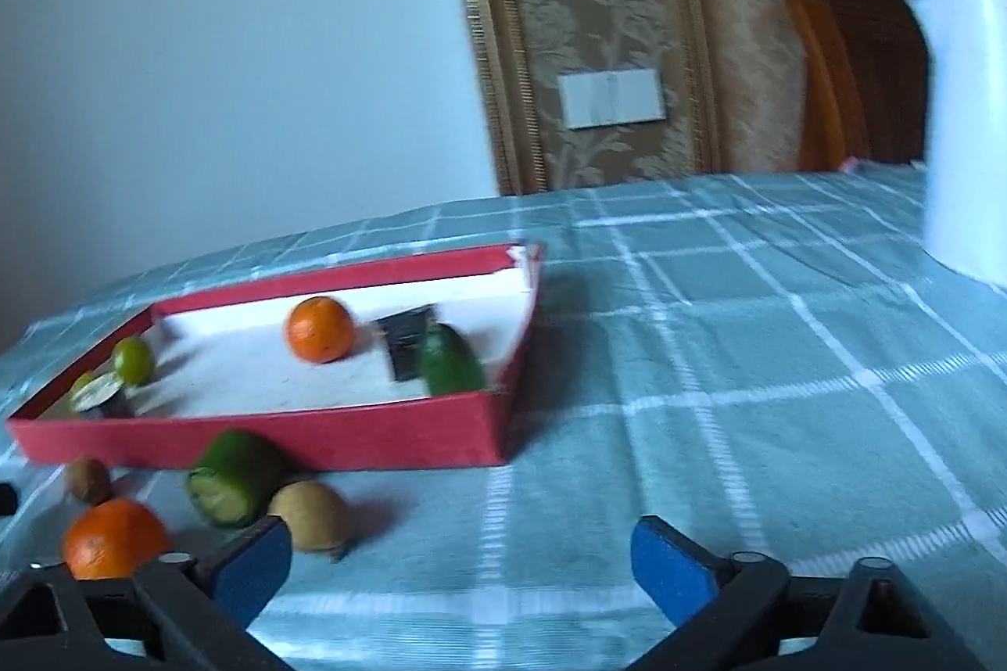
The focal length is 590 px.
With respect to the small tan round fruit located at x=313, y=510, what is the relative position of the green fruit located at x=448, y=361 along the camera's left/right, up/down and forward/back axes?
right 1.8 in, up 2.1 in, forward 2.8 in
Moving the orange located at x=317, y=326 so it sits at the small tan round fruit located at x=313, y=510: farther from the camera, or closer to the camera?
closer
If the robot picked up the orange located at x=317, y=326, which way would it have to carry it in the image to reach the small tan round fruit located at x=313, y=510, down or up?
down
Looking at the gripper camera image, is the orange located at x=317, y=326 narrower than 4 in?
yes
